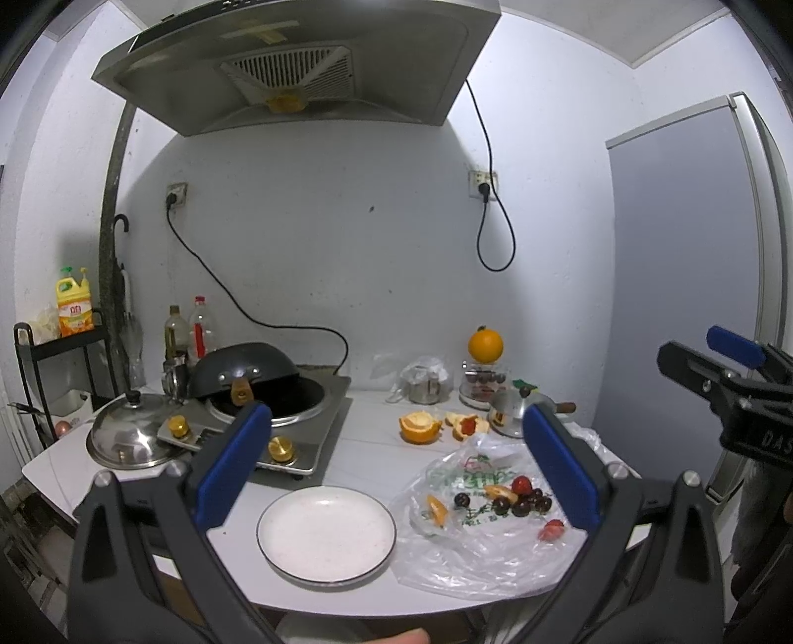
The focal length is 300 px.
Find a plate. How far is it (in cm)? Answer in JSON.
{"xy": [326, 535], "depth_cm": 33.5}
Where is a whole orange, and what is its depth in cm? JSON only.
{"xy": [485, 345], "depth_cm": 75.3}
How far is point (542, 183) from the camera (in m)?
0.852
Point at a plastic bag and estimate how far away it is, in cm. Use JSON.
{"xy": [483, 555], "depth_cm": 30.3}
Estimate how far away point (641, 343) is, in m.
0.592
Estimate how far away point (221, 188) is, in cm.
78.8
